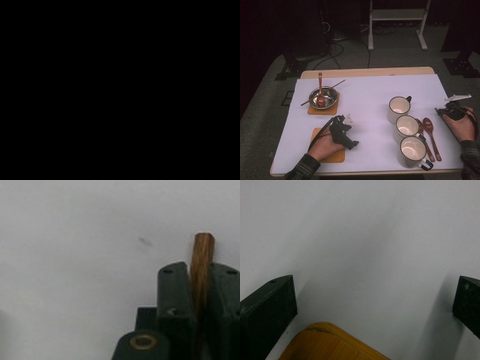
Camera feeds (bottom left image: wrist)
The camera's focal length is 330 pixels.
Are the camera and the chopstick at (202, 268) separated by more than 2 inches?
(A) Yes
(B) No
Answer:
A
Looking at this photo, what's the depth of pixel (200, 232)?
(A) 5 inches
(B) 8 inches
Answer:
A
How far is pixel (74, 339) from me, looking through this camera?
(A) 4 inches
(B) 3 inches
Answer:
A
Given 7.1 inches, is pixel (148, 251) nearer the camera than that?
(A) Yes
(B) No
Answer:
A
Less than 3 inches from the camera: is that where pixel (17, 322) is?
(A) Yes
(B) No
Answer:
B
